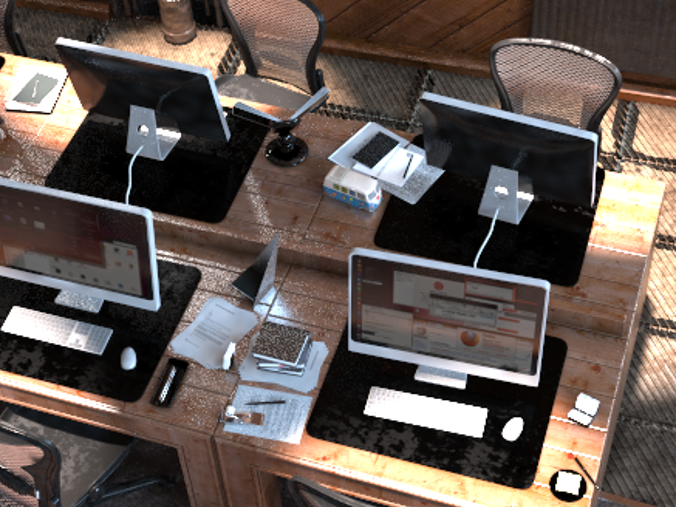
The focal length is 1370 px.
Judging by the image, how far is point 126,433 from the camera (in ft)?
17.3

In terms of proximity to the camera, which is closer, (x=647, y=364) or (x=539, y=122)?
(x=539, y=122)

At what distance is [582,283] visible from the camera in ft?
18.0

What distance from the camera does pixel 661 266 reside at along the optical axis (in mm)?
6470

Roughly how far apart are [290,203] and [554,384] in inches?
55.2

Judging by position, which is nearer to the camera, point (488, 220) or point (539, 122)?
point (539, 122)

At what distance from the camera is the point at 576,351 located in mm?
5262

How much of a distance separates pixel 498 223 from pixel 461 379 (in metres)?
0.81

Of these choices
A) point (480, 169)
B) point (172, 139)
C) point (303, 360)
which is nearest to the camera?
point (303, 360)

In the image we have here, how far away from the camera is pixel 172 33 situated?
25.0ft

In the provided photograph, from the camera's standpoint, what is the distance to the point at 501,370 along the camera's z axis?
5049 mm

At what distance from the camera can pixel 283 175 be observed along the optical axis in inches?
234

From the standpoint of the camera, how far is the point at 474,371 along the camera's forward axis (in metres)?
5.09

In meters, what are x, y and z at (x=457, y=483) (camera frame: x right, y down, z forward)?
(0.42, 0.81, 4.92)

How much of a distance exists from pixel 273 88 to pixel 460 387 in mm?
2199

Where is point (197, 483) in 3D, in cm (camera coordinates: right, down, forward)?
(-55, 89, 540)

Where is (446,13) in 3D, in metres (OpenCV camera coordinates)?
(0.57, -1.27, 7.19)

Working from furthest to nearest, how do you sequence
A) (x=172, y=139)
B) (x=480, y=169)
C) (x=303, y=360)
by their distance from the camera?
(x=172, y=139)
(x=480, y=169)
(x=303, y=360)

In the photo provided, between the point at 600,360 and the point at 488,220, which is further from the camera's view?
the point at 488,220

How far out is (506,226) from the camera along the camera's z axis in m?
5.68

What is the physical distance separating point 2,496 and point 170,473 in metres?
0.81

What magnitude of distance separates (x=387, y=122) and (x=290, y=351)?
230 centimetres

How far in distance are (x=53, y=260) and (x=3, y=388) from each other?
0.53m
